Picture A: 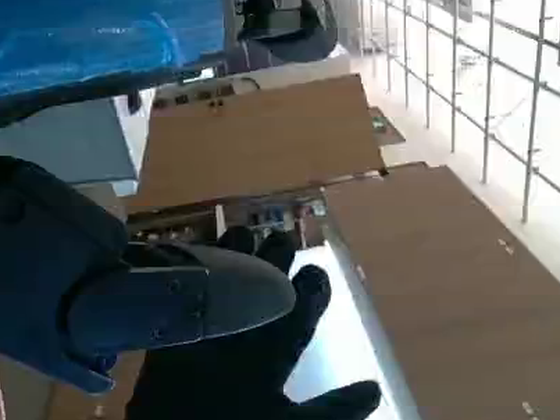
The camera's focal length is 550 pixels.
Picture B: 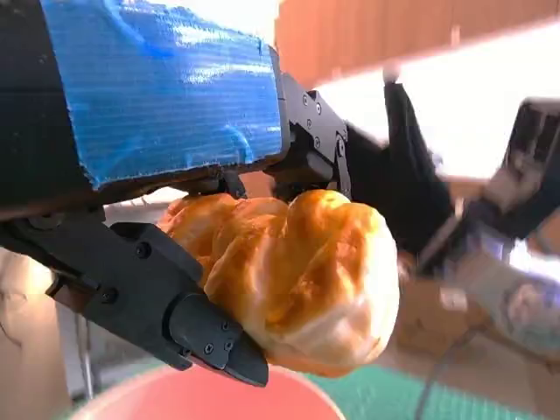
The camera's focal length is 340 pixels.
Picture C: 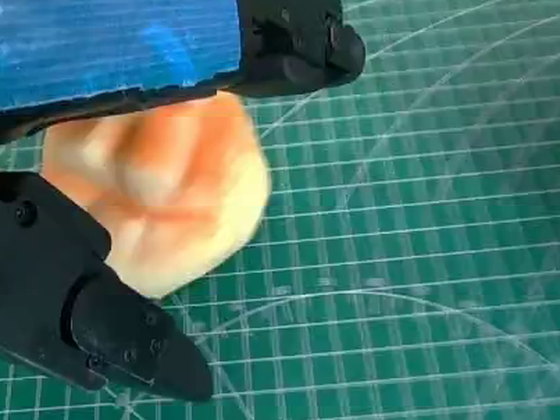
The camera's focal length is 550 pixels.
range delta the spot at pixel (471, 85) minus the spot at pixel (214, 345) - 0.04 metres
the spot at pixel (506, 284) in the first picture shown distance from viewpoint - 2.45 metres
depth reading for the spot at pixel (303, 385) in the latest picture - 0.17 metres
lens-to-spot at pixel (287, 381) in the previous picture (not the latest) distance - 0.27 metres
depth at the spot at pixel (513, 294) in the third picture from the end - 2.41 metres
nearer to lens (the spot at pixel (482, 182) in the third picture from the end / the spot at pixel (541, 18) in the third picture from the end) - the spot at pixel (541, 18) in the third picture from the end
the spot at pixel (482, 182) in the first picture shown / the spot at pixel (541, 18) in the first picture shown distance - 1.11 metres
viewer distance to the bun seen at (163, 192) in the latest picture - 0.16 metres
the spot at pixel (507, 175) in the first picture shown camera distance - 3.46 metres
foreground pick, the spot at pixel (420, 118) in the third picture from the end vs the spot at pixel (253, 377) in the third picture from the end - the spot at pixel (253, 377) in the third picture from the end
